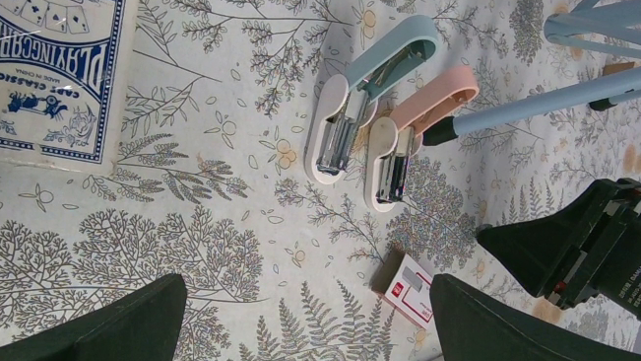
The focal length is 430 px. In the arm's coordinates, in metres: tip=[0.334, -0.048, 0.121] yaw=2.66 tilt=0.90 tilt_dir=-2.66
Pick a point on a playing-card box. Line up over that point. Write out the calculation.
Playing-card box: at (31, 39)
Going straight down, the gripper lands at: (197, 229)
Offset right in the image ≈ -0.071 m
Offset up in the image ≈ 0.086 m
Image right, in the arm's axes = (cos(yaw), sin(yaw)) = (cos(2.66), sin(2.66)) = (-0.886, 0.463)
Image up, in the arm's axes = (-sin(yaw), cos(yaw)) = (-0.463, -0.886)
Move = offset right · image right + offset up · image up = -0.071 · (-0.886, 0.463) + 0.086 · (-0.463, -0.886) = (0.023, -0.109) m
Target = tip + move = (0.334, -0.048) + (0.023, -0.109) = (0.357, -0.157) m
Length of the move = √(0.023² + (-0.109)²) = 0.111 m
Lined up already (within 0.02 m)? 0.111 ≥ 0.02, so no
